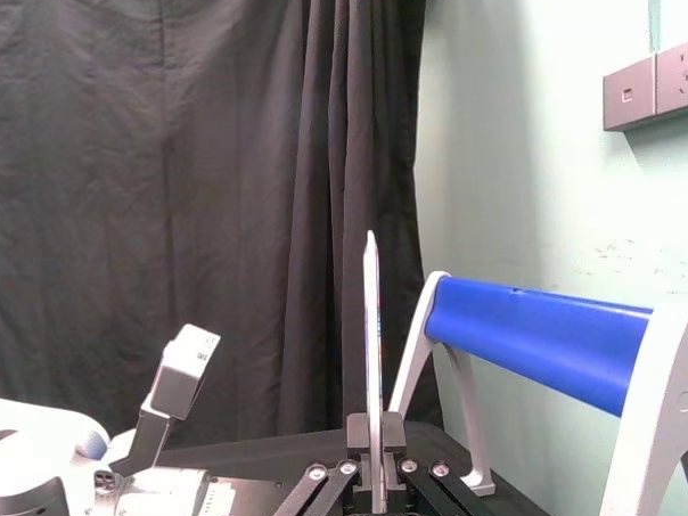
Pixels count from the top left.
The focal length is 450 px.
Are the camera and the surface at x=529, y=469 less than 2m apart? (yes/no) Yes.
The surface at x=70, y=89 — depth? 1.201m.
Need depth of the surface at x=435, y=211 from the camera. 1.290m.
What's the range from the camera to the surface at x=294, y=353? 1.032m.
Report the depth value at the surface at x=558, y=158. 0.834m.
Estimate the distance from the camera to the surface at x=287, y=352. 1.044m.
